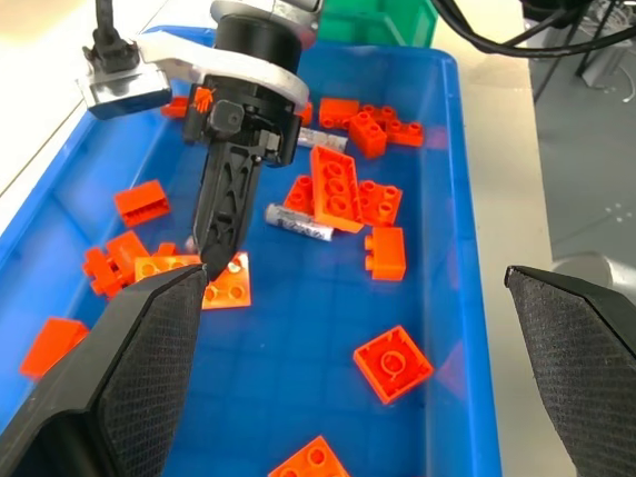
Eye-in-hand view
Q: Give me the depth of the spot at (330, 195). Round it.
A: 0.28 m
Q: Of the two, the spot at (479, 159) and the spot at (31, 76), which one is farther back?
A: The spot at (31, 76)
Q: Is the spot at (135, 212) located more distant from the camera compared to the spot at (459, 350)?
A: Yes
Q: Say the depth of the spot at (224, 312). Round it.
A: 0.25 m
